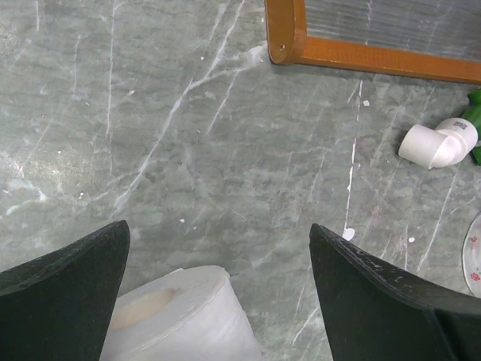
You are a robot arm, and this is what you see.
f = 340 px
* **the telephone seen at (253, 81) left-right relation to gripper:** Not in view
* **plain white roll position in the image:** (174, 331)
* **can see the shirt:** No
